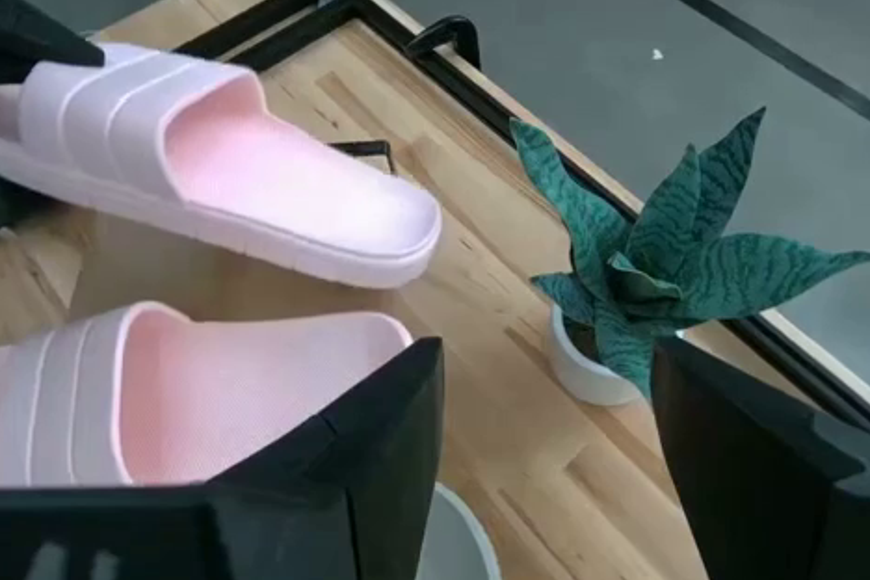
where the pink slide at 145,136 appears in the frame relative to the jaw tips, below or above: above
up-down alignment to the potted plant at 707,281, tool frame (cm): down 8.1
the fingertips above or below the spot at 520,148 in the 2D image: below
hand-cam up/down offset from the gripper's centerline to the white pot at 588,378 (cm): down 18.2
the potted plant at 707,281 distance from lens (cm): 35.2
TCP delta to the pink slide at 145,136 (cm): left 17.3 / up 1.1 / forward 18.0
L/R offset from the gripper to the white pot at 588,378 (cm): right 5.4
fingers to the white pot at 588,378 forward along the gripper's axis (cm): 28.7
